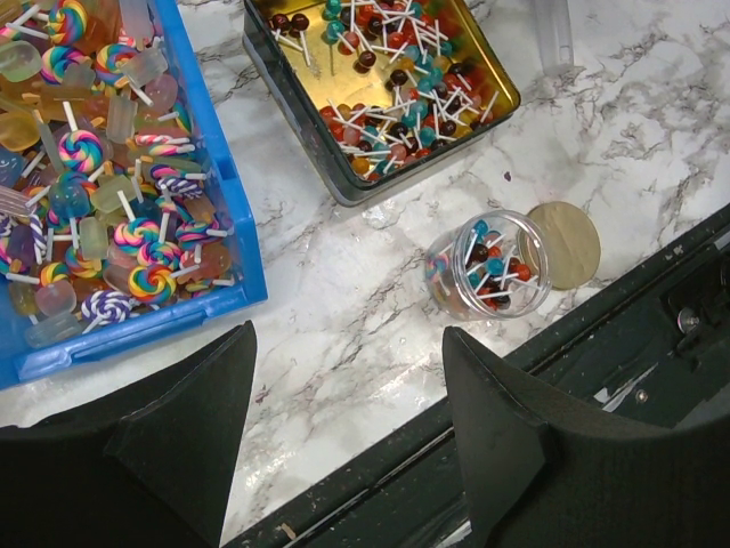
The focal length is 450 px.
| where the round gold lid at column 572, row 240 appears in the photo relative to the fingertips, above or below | above |
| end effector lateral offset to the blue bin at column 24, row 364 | left by 18.1 cm |
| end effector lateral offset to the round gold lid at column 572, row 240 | right by 19.8 cm |
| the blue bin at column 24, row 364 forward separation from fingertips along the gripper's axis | 3.8 cm |
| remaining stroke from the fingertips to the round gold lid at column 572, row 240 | 21.5 cm |
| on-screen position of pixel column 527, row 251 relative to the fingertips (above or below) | above |
